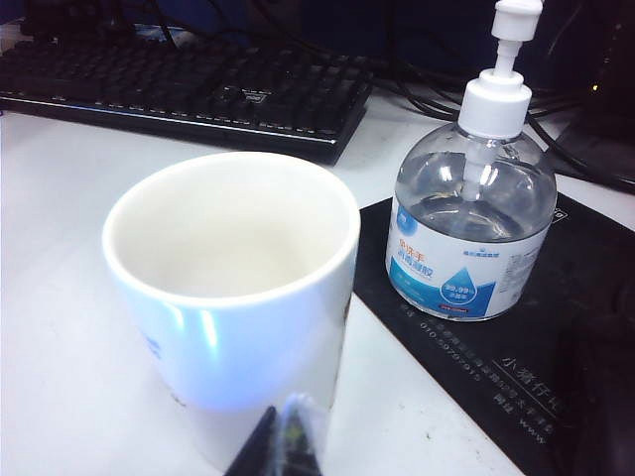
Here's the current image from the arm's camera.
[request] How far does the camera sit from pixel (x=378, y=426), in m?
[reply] 0.219 m from the camera.
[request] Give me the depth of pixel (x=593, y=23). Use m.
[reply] 0.459 m.
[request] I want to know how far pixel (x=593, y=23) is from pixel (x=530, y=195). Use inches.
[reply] It comes to 14.2 in.
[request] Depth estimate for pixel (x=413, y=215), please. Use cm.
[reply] Estimated at 23.4 cm.
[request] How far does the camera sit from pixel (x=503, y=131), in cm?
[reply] It's roughly 21.1 cm from the lens.
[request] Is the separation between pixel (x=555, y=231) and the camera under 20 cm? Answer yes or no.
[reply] No
